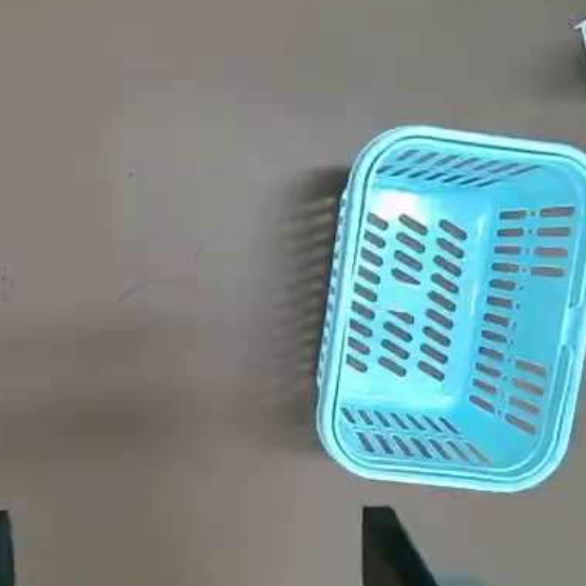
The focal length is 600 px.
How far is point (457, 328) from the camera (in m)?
0.604
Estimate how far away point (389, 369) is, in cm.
61.0
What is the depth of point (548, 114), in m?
0.591
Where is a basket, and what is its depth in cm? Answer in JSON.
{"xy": [456, 323], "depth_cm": 60.4}
